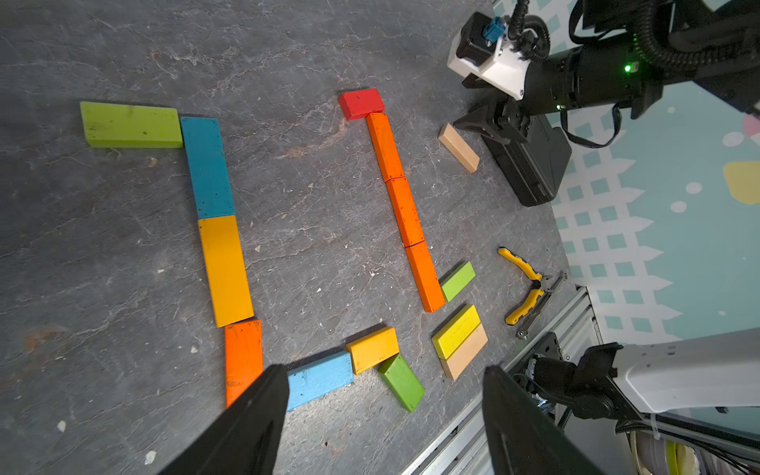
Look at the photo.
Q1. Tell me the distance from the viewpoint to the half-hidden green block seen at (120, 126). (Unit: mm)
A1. Maybe 213mm.

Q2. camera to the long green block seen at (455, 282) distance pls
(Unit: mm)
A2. Roughly 396mm from the viewpoint.

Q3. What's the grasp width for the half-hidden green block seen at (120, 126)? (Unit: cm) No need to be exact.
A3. 3cm or so.

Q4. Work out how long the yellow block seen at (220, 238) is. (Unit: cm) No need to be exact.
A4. My estimate is 9cm.

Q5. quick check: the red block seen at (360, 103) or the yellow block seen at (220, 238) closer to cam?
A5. The nearer one is the yellow block.

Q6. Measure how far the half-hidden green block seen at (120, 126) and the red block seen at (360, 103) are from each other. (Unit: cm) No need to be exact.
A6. Somewhere around 24cm.

